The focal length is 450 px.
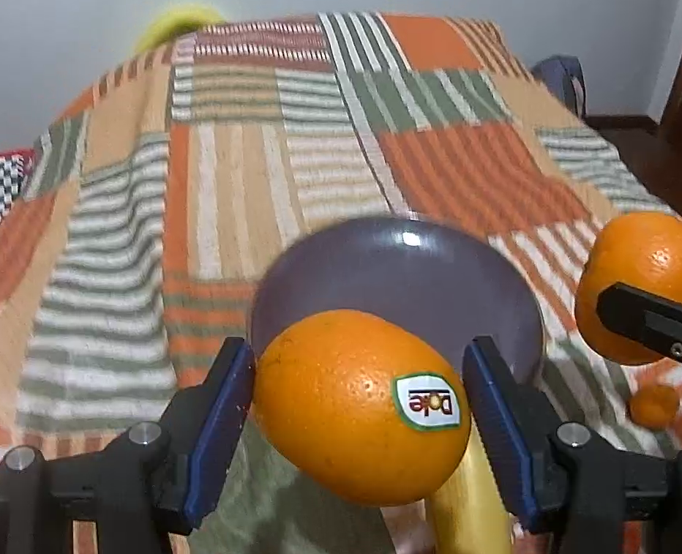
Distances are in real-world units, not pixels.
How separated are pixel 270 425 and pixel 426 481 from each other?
0.041m

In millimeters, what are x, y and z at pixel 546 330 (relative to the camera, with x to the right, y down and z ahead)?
(142, 39, 288)

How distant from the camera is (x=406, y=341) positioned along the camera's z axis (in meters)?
0.112

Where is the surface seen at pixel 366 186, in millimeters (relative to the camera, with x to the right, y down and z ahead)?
(23, -82, 403)

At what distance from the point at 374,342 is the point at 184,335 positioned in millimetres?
199

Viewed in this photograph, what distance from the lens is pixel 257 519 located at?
0.209 m

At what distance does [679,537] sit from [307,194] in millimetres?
370

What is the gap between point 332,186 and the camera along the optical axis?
0.401m

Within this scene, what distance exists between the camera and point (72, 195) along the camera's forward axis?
1.289 ft

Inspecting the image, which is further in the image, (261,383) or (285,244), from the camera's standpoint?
(285,244)

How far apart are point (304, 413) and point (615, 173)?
0.524 meters

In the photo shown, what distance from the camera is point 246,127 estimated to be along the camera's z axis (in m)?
0.424

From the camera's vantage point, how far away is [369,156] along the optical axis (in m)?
0.435

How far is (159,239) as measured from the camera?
321mm

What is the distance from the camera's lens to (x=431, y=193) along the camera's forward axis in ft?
1.323

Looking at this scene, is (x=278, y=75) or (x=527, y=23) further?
(x=527, y=23)

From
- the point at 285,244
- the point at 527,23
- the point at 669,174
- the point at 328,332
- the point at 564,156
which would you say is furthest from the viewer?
the point at 669,174

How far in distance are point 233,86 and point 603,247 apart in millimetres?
417

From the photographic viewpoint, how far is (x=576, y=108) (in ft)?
4.218

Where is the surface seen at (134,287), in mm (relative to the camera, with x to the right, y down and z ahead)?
(-161, 11, 326)

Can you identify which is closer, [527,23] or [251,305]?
[251,305]

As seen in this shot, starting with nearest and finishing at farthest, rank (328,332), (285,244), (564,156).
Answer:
(328,332), (285,244), (564,156)

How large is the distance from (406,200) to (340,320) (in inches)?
11.60
